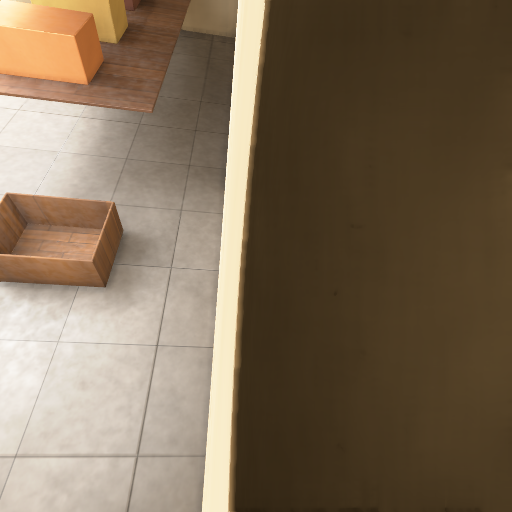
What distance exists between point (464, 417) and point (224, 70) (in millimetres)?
4125

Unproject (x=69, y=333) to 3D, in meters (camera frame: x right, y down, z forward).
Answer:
(-0.985, 0.409, 1.637)

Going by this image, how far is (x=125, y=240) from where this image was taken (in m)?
2.026

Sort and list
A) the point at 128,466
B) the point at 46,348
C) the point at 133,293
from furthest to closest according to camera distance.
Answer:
the point at 133,293, the point at 46,348, the point at 128,466

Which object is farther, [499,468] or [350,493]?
[350,493]

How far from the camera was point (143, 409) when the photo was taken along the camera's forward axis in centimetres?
148.0

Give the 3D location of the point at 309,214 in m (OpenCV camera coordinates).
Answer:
(0.051, -0.039, 0.294)

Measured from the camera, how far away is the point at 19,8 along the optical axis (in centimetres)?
174.1

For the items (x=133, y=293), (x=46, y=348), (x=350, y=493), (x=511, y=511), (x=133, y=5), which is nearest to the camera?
(x=511, y=511)

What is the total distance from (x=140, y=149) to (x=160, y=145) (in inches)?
6.66

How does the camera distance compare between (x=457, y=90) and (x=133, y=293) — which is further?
(x=133, y=293)

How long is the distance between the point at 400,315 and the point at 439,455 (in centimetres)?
5.2

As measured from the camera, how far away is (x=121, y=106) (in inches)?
69.90

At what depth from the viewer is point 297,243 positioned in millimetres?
332

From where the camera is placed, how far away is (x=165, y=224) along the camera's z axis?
2.148 m

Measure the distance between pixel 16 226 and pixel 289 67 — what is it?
2072mm

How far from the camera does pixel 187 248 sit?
6.746ft

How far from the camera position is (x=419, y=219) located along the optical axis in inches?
5.09

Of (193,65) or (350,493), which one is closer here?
(350,493)

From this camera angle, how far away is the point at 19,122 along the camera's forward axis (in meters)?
2.560

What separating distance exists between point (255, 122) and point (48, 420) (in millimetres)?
1556

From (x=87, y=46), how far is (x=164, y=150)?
895mm

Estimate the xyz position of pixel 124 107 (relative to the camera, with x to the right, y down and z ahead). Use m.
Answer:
(-0.754, -0.852, 1.778)
